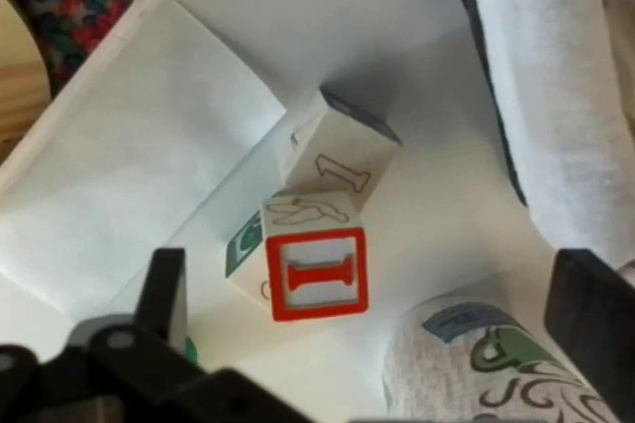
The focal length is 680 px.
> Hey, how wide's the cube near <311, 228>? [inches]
~1.2in
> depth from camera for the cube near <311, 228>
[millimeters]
~197mm
